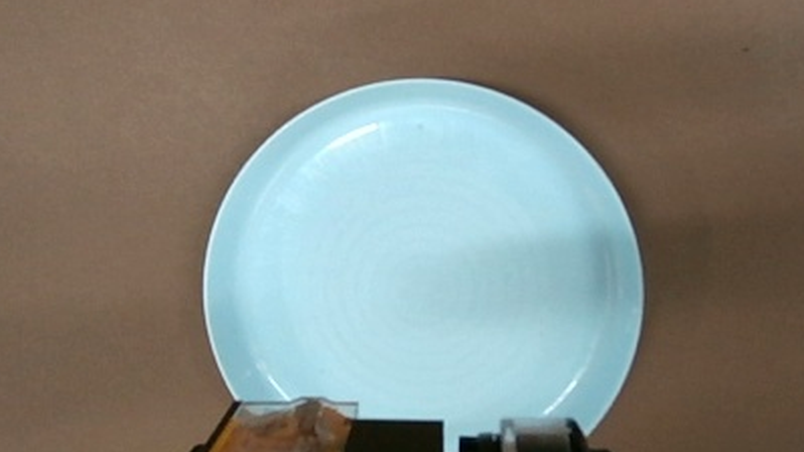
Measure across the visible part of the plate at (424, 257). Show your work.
True size ~ 18.1 cm
Opposite edges: (221, 208), (641, 312)
Apparent size = sqrt((641 - 221)**2 + (312 - 208)**2) = 433 px
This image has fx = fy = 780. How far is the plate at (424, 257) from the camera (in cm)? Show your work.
Depth = focal length * true size / apparent size = 780 * 18.1 / 433 = 32.6 cm
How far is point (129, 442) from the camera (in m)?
0.36
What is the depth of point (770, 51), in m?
0.33
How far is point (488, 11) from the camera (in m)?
0.33
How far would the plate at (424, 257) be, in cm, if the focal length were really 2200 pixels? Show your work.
Depth = focal length * true size / apparent size = 2200 * 18.1 / 433 = 92.0 cm
